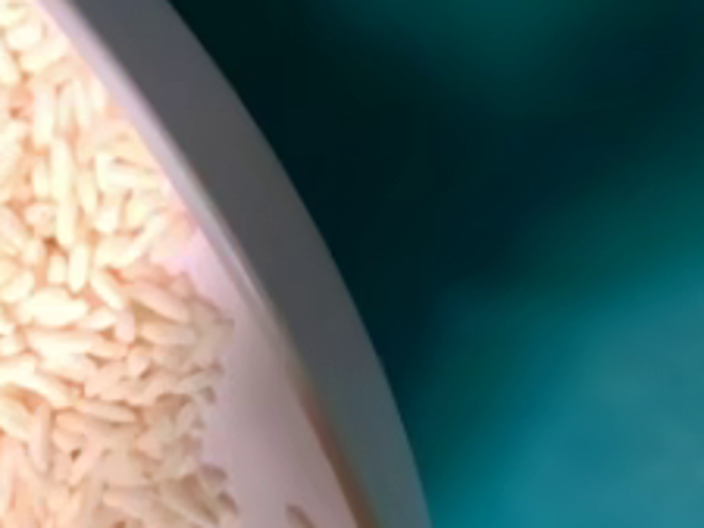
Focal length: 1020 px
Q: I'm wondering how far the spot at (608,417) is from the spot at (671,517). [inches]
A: 0.7
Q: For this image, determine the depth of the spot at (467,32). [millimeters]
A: 109
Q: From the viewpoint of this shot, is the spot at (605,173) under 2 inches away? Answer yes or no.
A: no
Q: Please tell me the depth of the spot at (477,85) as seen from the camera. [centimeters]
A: 11.1
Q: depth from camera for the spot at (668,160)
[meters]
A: 0.106
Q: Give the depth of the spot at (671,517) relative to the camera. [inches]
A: 5.0
